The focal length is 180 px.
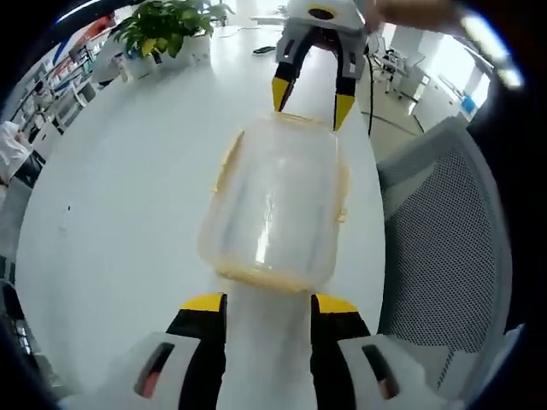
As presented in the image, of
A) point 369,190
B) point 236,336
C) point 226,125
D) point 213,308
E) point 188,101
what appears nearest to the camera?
point 213,308

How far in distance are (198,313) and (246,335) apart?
0.122 metres

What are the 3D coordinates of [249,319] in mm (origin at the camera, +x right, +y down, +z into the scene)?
(-24, 118, 171)

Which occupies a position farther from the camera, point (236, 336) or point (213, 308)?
point (236, 336)

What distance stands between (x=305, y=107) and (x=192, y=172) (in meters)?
0.253

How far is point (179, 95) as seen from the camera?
34.0 centimetres

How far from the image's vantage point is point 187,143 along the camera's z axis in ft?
0.875

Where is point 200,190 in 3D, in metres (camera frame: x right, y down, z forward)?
(-0.097, -0.029, 0.232)

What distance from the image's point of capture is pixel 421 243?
0.605 feet

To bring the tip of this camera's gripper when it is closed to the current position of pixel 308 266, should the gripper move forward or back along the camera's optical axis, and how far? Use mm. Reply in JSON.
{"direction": "forward", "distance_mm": 63}

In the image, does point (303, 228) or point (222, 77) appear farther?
point (222, 77)

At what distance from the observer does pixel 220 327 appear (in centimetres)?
7.0

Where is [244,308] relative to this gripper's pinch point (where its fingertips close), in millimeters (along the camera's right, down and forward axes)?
(-27, 56, 51)

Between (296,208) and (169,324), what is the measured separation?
20.7 cm

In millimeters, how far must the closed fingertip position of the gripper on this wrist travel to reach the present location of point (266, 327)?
88

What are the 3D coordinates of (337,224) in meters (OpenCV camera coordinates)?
(0.081, 0.016, 0.215)

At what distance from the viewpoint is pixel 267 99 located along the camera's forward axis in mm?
327

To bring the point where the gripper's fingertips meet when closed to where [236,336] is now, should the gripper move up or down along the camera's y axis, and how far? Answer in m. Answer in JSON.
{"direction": "down", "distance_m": 0.087}

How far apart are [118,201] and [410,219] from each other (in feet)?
1.509

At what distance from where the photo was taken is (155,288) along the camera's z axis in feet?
0.574

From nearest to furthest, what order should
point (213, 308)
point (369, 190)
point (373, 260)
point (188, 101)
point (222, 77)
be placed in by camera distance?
point (213, 308) → point (373, 260) → point (369, 190) → point (188, 101) → point (222, 77)

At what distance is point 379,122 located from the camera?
64.95 inches

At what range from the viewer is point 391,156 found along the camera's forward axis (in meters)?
0.246

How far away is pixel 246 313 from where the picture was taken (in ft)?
0.569

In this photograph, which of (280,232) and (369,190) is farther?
(369,190)

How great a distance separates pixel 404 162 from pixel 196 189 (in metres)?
0.320

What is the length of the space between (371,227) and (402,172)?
4.44 inches
